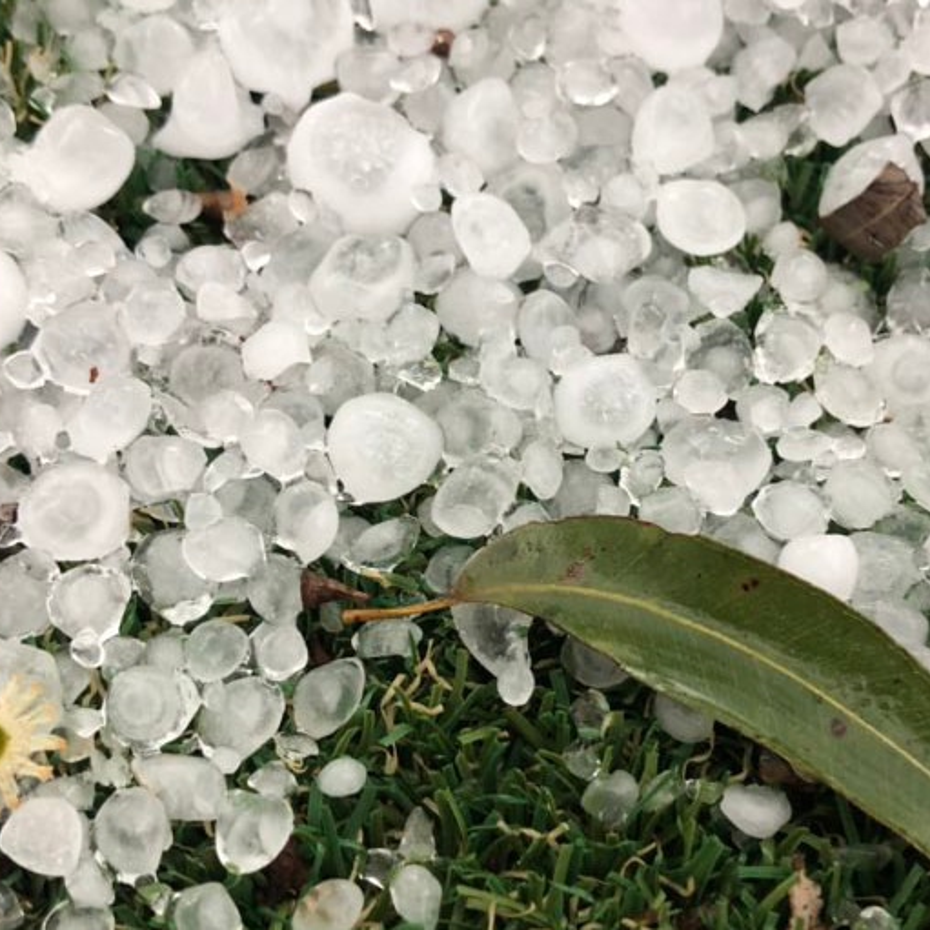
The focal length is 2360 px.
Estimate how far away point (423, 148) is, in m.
0.403
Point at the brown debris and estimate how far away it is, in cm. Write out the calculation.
Pixel: (878, 215)
Endpoints: (841, 244), (918, 186)
Size in the image = √((918 − 841)² + (244 − 186)²) = 96 px
Actual size ≈ 1.7 cm
Depth = focal length × actual size ÷ size in the image = 2360 × 1.7 ÷ 96 = 41.8 cm
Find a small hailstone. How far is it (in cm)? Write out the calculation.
Pixel: (383, 446)
Endpoints: (328, 443), (441, 450)
Size in the image = √((441 − 328)² + (450 − 443)²) = 113 px
Actual size ≈ 1.8 cm
Depth = focal length × actual size ÷ size in the image = 2360 × 1.8 ÷ 113 = 37.6 cm
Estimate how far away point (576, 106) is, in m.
0.420
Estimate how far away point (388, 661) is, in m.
0.379
